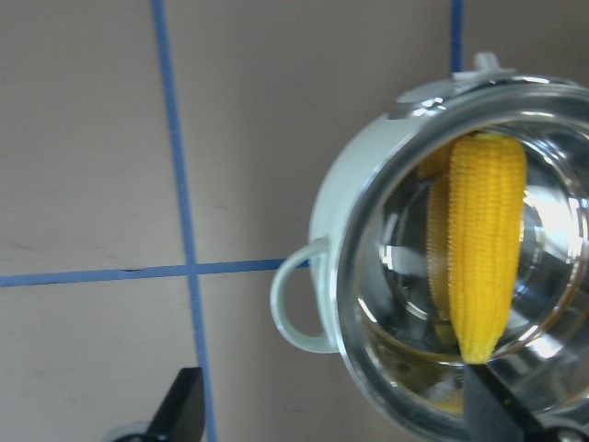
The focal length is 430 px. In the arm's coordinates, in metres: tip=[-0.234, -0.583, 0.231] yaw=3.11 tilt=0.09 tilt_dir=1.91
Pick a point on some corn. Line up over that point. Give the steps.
Corn: pixel (488, 163)
Going straight down, the gripper lands at: (309, 276)
Error right in the picture ≈ 0.121 m
Error up in the picture ≈ 0.071 m
Picture right, in the arm's axes = (cos(yaw), sin(yaw)) = (cos(3.11), sin(3.11)) = (-1.000, 0.032)
Picture up, in the arm's axes = (-sin(yaw), cos(yaw)) = (-0.032, -1.000)
Move = error right × picture right + error up × picture up = 0.121 × (-1.000, 0.032) + 0.071 × (-0.032, -1.000) = (-0.123, -0.067) m
Goal = tip + move = (-0.234, -0.583) + (-0.123, -0.067) = (-0.357, -0.650) m
Length of the move = √((-0.123)² + (-0.067)²) = 0.140 m
Lined up already (within 0.02 m)? 0.140 ≥ 0.02, so no
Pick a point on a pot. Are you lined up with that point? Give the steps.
Pot: pixel (369, 212)
Going straight down, the gripper lands at: (309, 276)
Error right in the picture ≈ 0.033 m
Error up in the picture ≈ 0.046 m
Picture right, in the arm's axes = (cos(yaw), sin(yaw)) = (cos(3.11), sin(3.11)) = (-1.000, 0.032)
Picture up, in the arm's axes = (-sin(yaw), cos(yaw)) = (-0.032, -1.000)
Move = error right × picture right + error up × picture up = 0.033 × (-1.000, 0.032) + 0.046 × (-0.032, -1.000) = (-0.034, -0.045) m
Goal = tip + move = (-0.234, -0.583) + (-0.034, -0.045) = (-0.268, -0.628) m
Length of the move = √((-0.034)² + (-0.045)²) = 0.056 m
Lined up (within 0.02 m)? 0.056 ≥ 0.02, so no
